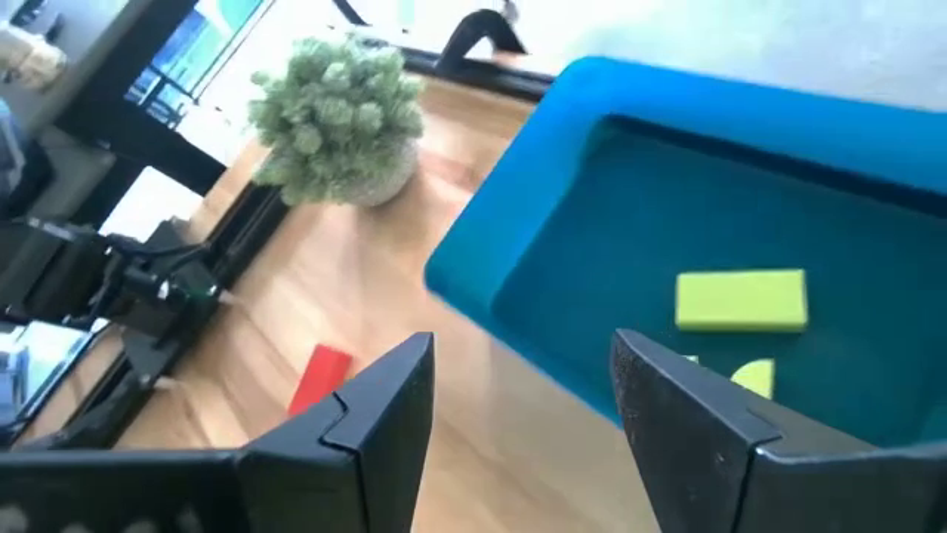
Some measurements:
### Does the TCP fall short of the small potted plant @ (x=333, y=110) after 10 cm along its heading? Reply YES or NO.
YES.

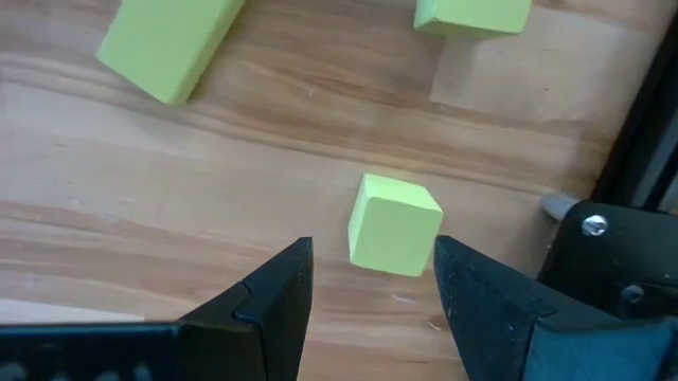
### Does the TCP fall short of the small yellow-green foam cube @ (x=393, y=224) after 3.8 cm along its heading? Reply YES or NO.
NO.

